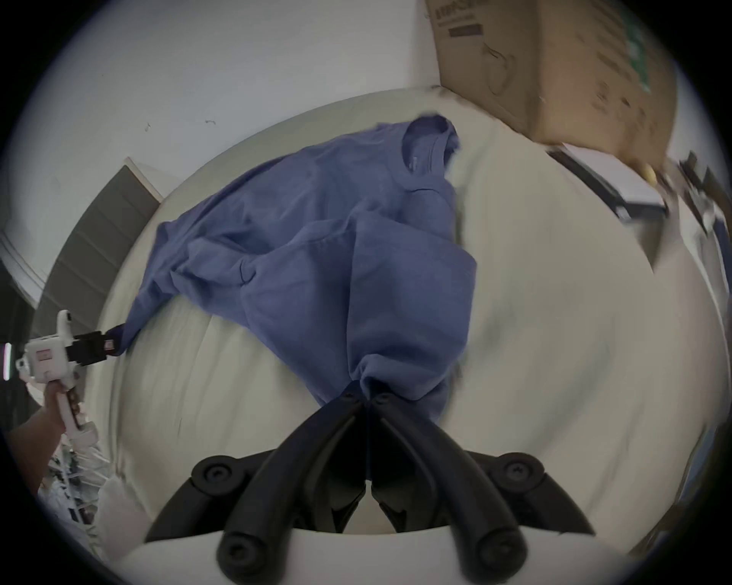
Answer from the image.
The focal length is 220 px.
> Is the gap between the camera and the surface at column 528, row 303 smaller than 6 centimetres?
Nope.
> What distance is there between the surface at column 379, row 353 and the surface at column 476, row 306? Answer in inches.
Just about 2.7 inches.
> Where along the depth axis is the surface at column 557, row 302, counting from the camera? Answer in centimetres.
Maybe 11.1 centimetres.
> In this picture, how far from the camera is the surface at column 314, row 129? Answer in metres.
Maybe 0.397 metres.
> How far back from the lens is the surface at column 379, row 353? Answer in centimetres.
Maybe 11.8 centimetres.
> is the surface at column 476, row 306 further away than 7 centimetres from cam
Yep.
